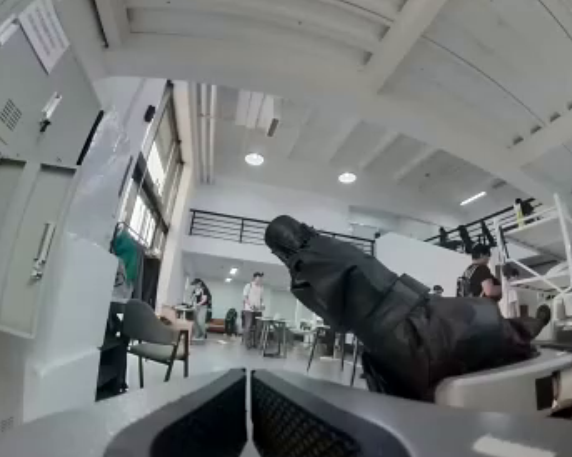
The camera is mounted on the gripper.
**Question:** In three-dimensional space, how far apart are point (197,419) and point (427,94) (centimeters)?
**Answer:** My estimate is 252.8 centimeters.

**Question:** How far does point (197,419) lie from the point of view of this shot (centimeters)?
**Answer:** Approximately 6.5 centimeters.

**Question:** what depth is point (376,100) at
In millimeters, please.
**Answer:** Maybe 1801 millimeters.

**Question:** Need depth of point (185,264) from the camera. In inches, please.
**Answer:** About 209.0 inches.

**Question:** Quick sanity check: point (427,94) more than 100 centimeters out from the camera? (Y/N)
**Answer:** Y.

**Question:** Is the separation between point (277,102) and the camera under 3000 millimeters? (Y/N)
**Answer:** N.

